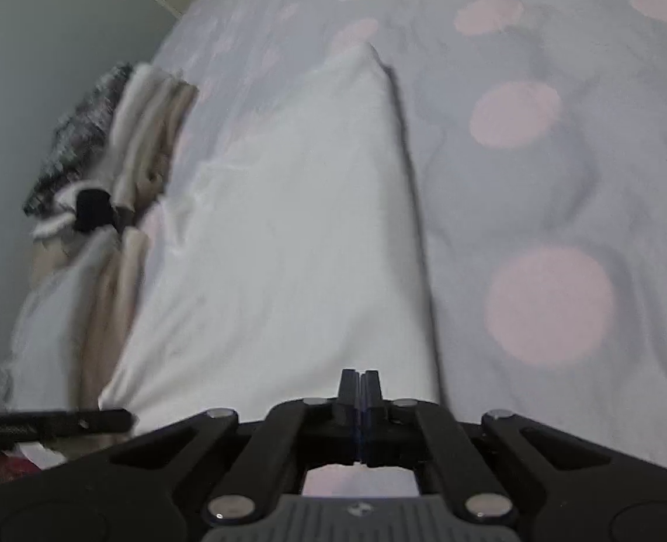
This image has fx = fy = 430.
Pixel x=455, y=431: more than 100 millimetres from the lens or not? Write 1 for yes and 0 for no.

0

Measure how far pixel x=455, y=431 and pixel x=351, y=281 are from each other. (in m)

0.222 metres.

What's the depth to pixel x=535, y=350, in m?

0.207 metres.

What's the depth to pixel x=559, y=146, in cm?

24.3 centimetres.

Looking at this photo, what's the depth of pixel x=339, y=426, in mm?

97 millimetres.

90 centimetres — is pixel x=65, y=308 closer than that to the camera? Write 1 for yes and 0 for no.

1

